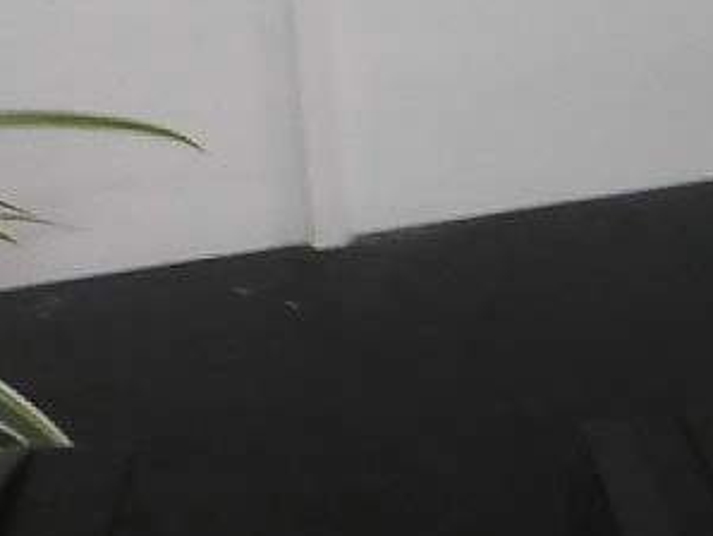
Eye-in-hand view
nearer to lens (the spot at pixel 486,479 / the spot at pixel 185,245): The spot at pixel 486,479.
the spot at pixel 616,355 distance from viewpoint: 26.7 inches.
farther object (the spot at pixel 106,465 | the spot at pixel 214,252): The spot at pixel 214,252.
